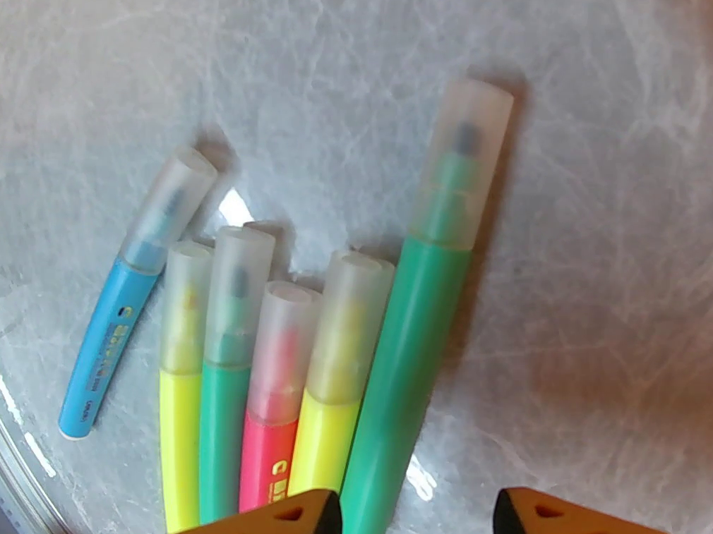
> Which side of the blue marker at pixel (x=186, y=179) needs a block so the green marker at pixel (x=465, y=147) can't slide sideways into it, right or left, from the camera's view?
right
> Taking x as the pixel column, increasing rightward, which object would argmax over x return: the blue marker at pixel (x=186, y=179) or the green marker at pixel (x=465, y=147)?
the green marker
